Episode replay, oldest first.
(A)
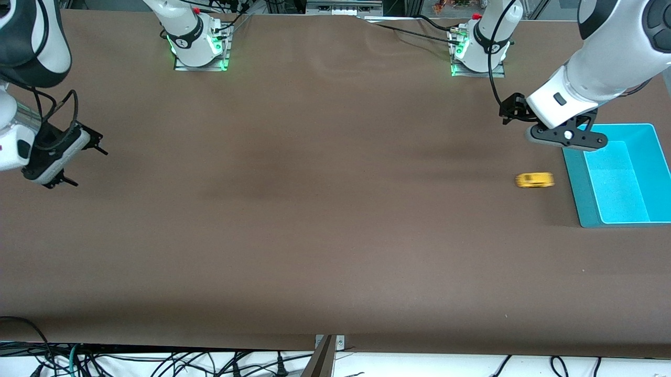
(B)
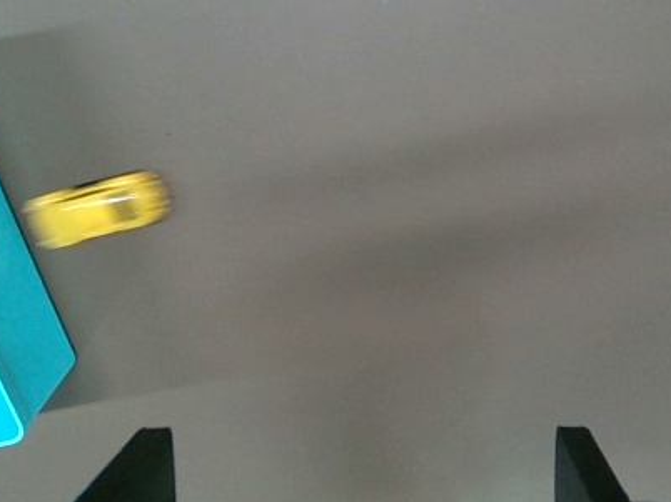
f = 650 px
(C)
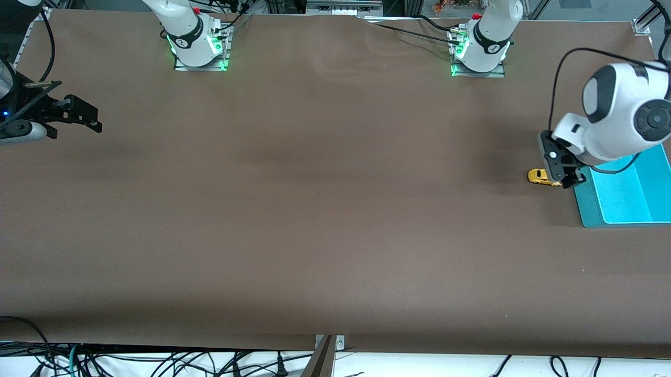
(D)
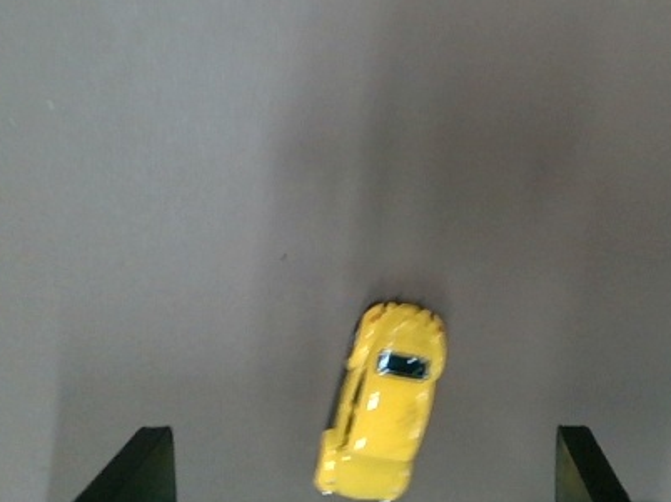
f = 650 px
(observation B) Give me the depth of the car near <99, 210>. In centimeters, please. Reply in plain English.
The camera is 54.5 centimetres from the car near <99, 210>.
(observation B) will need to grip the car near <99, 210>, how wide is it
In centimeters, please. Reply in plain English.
About 4.5 centimetres across.
